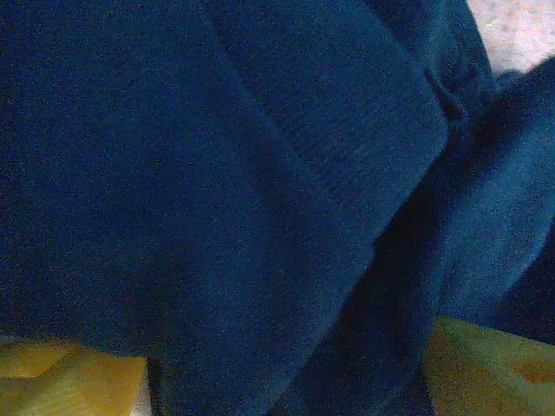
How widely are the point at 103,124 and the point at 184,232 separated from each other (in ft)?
0.09

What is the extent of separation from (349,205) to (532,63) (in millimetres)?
129

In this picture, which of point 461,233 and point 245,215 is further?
point 461,233

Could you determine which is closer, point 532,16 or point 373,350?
point 373,350

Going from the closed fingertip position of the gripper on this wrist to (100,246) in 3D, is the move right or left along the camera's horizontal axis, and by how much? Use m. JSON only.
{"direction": "left", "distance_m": 0.036}

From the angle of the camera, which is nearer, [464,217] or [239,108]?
[239,108]

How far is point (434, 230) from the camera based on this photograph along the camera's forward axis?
0.09 metres

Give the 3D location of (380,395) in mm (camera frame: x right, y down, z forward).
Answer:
(25, 45, 80)

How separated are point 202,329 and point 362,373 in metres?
0.04

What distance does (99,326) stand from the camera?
7.1 centimetres

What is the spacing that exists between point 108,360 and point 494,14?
0.543 ft

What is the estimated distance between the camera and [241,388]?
69 mm

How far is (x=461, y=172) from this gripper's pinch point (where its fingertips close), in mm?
67

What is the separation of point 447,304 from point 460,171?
0.04 m

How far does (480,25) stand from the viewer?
122 millimetres

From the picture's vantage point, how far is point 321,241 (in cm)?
7.2

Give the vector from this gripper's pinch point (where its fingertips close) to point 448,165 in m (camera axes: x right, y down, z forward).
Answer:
(0.047, -0.046, 0.002)

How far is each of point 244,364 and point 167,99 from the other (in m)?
0.06

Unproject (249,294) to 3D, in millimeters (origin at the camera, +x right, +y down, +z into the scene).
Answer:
(-6, 18, 70)

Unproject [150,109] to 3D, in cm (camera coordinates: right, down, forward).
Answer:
(-2.5, -1.9, 6.6)

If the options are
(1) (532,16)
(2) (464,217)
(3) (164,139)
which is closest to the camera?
(3) (164,139)

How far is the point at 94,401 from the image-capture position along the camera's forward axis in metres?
0.07

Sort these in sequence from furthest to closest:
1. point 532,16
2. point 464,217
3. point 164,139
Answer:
point 532,16 > point 464,217 > point 164,139

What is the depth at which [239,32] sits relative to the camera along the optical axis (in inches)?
2.72

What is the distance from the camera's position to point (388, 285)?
85mm

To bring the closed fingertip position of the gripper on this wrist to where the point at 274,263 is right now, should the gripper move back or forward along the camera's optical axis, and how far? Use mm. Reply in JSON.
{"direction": "back", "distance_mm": 21}

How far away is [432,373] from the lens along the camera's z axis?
0.276 feet
